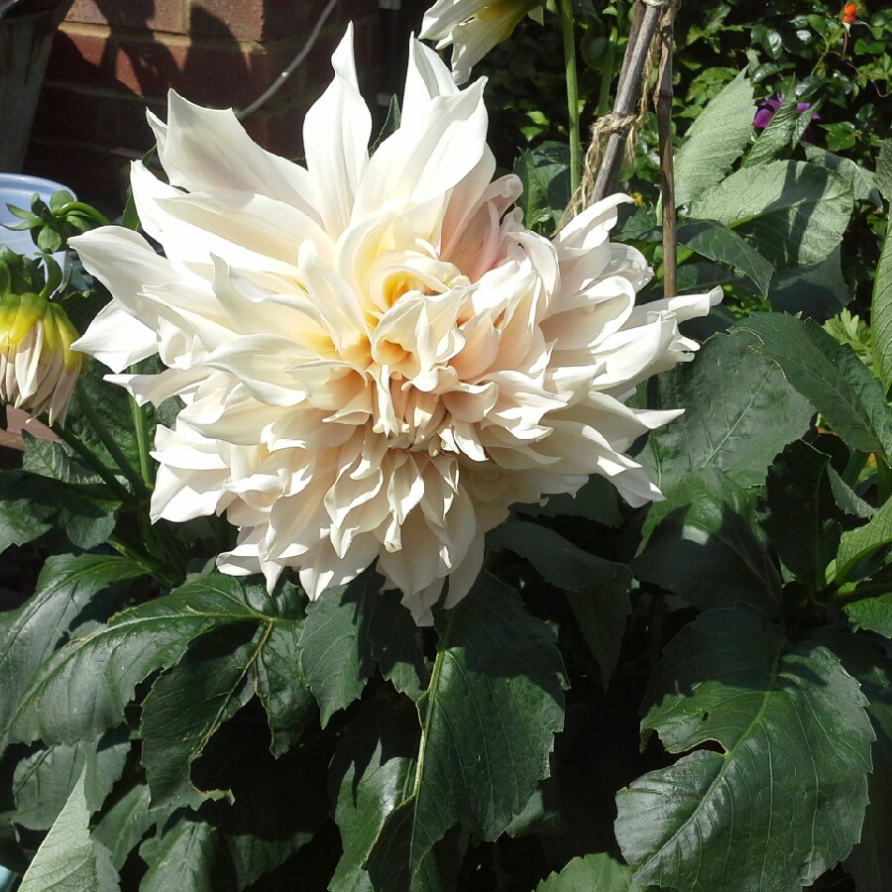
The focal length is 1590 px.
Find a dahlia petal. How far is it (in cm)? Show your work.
Location: (337, 141)
Opposite edges: (333, 236), (351, 24)
Span in the image = sqrt((351 - 333)^2 + (236 - 24)^2) = 213 px
Real span: about 7.6 cm
Depth = focal length * real span / span in the image = 1590 * 7.6 / 213 = 56.7 cm
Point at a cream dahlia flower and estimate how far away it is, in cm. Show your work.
Location: (375, 339)
Opposite edges: (72, 240), (662, 423)
Span in the image = sqrt((662 - 72)^2 + (423 - 240)^2) = 618 px
Real span: about 21.9 cm
Depth = focal length * real span / span in the image = 1590 * 21.9 / 618 = 56.3 cm
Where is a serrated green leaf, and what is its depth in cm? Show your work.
Location: (125, 659)
Opposite edges: (12, 734), (240, 582)
Span in the image = sqrt((240 - 12)^2 + (734 - 582)^2) = 274 px
Real span: about 11.9 cm
Depth = focal length * real span / span in the image = 1590 * 11.9 / 274 = 69.1 cm
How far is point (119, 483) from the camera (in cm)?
76.3
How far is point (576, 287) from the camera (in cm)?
57.5
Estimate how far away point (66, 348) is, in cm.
67.5
